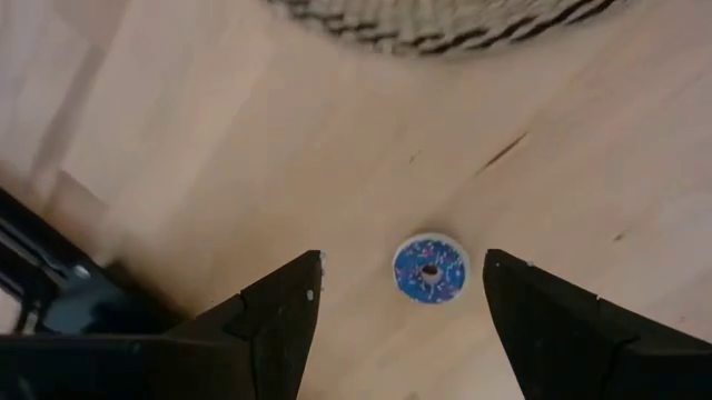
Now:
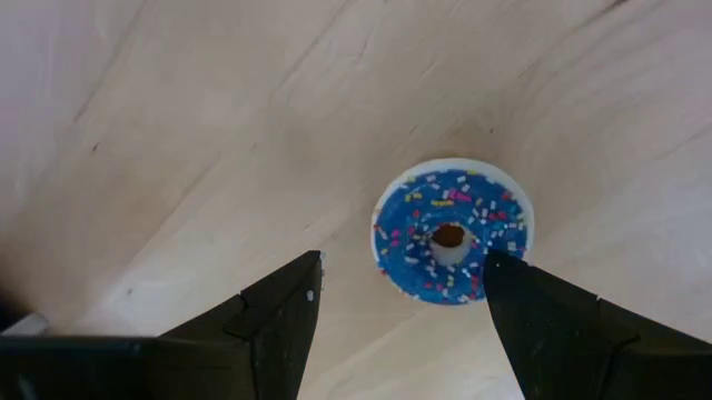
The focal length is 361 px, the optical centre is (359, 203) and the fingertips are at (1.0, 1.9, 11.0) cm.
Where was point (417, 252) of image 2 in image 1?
[414, 278]
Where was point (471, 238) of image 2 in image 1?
[440, 271]
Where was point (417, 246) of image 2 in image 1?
[414, 275]
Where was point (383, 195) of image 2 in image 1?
[396, 251]
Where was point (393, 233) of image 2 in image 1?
[402, 270]
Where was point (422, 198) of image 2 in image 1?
[412, 253]
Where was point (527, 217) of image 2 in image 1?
[466, 264]
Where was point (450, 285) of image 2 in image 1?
[432, 293]
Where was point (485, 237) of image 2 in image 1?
[447, 271]
